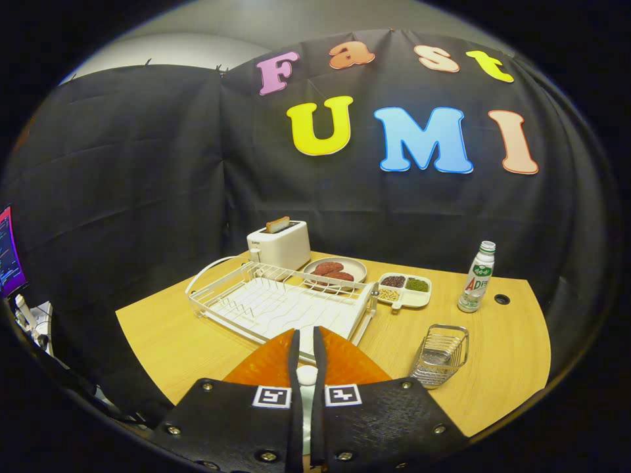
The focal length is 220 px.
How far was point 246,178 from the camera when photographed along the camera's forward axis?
103.0cm

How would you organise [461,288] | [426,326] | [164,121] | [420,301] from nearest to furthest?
[426,326]
[420,301]
[461,288]
[164,121]

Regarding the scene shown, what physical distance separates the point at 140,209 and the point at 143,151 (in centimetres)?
30.5

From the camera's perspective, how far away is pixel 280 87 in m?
0.788

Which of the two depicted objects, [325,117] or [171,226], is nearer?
[325,117]

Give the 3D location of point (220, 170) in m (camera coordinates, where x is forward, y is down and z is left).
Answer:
(1.021, -0.409, 0.501)

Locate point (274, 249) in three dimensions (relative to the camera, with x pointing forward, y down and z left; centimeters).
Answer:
(62.5, 4.3, 12.1)

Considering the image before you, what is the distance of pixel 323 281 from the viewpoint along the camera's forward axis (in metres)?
0.552

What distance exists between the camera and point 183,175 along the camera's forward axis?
2.804 ft

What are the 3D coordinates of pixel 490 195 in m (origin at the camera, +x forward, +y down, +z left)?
(0.567, -0.177, -0.626)

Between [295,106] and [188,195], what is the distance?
69.3cm

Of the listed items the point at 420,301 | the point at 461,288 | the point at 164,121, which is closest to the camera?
the point at 420,301

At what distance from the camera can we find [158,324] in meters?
0.407

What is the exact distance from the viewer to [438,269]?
0.736m

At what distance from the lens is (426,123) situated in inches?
23.82

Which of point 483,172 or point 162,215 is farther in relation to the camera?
point 162,215

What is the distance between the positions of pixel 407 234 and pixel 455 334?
49.3 cm

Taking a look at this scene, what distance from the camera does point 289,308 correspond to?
494mm

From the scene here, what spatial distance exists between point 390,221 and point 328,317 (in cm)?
50.4

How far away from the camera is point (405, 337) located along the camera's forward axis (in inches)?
14.66

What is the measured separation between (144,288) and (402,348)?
105.0 centimetres

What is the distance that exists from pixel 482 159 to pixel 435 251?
1.470 ft
